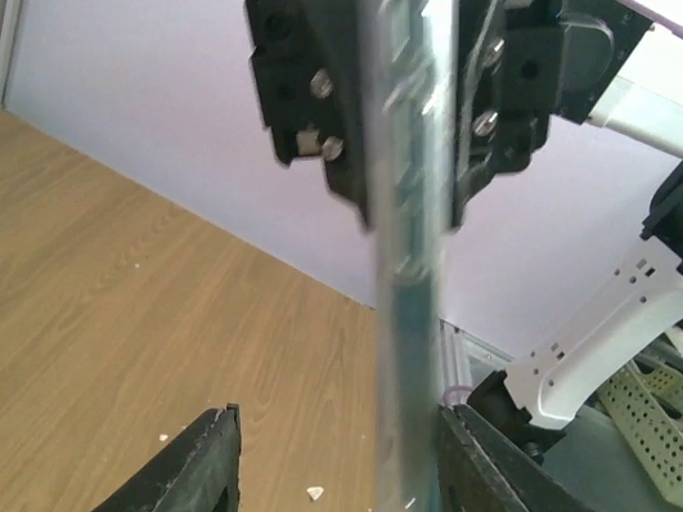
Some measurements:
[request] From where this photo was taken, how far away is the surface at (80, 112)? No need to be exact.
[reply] around 73 centimetres
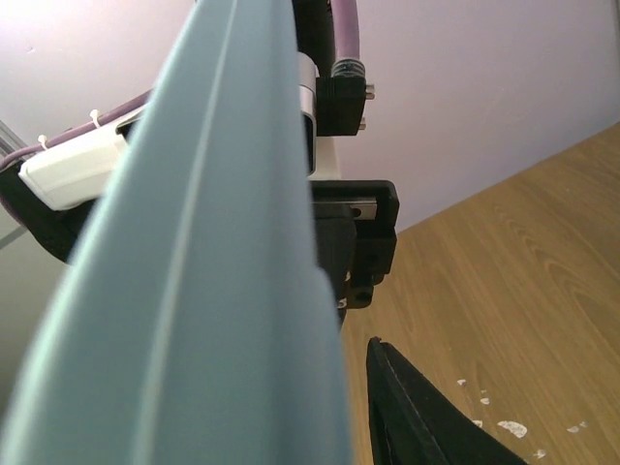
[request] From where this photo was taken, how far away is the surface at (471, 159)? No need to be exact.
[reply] around 73 centimetres
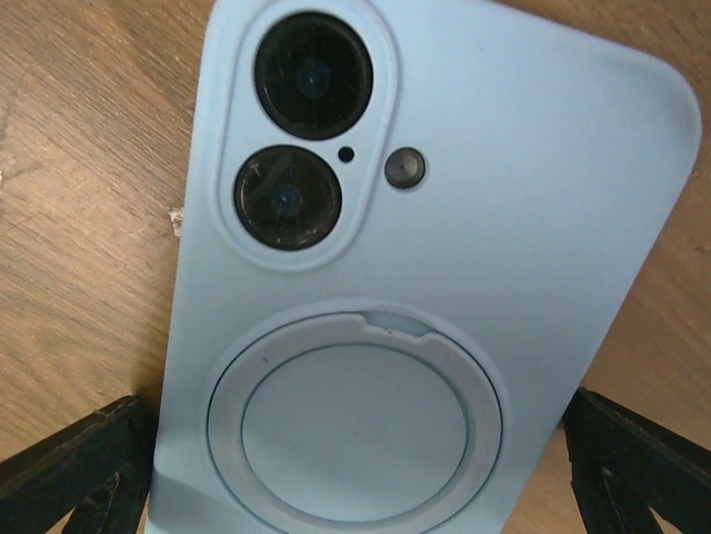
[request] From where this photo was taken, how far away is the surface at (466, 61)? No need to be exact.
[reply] around 6 centimetres
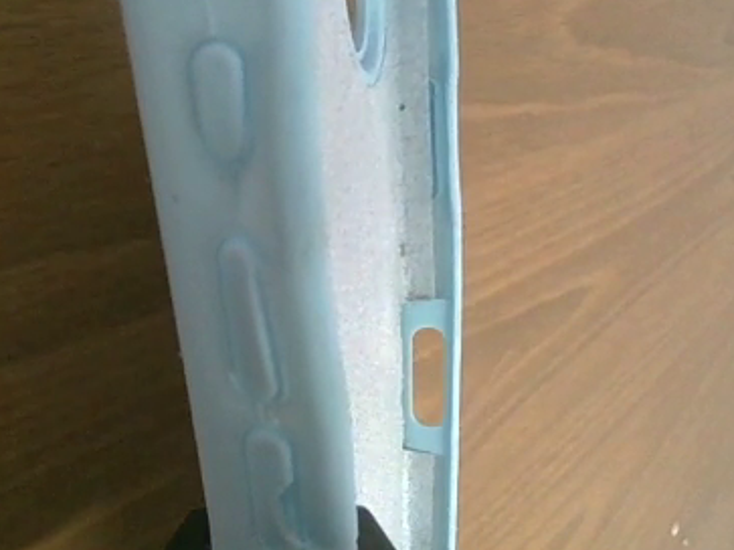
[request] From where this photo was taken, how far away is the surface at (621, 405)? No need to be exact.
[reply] around 26 centimetres
